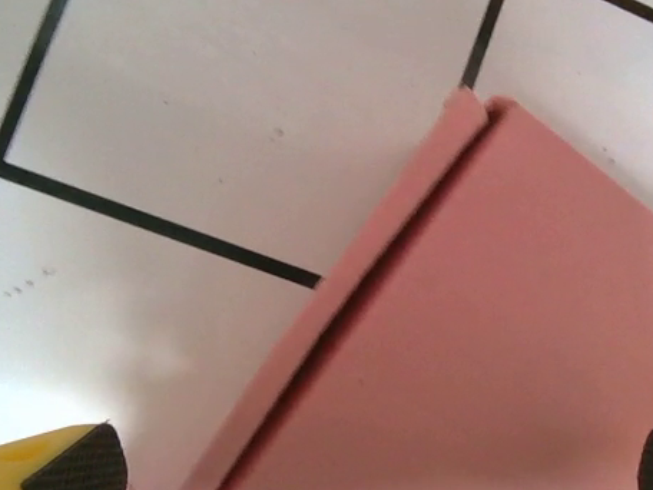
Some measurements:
From where the camera is, is pixel column 99, row 340 the more distant one compared to pixel column 110, row 469? Return a boolean.

True

Estimate the distance from the camera to pixel column 19, row 186. A rough figure will do.

About 139 mm.

Can you tell how far pixel column 141, row 115 is from the camera? A rough figure will do.

About 141 mm.

depth from camera for pixel column 63, row 386
A rough figure will do.

About 139 mm.

Is pixel column 106, row 350 at less than 63 mm from the camera? Return a boolean.

False

From where this photo was taken, how far away is pixel column 7, row 161? A rough figure will do.

About 139 mm.

